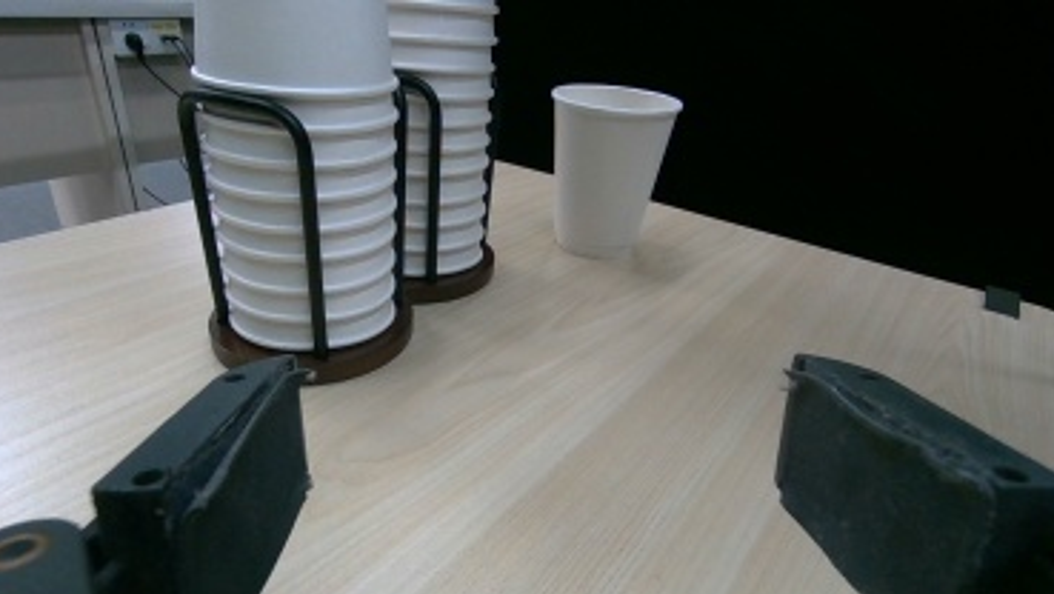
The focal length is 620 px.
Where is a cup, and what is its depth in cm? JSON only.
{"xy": [612, 121], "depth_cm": 39.6}
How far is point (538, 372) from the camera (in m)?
0.324
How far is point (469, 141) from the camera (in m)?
0.354
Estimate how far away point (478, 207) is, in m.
0.386
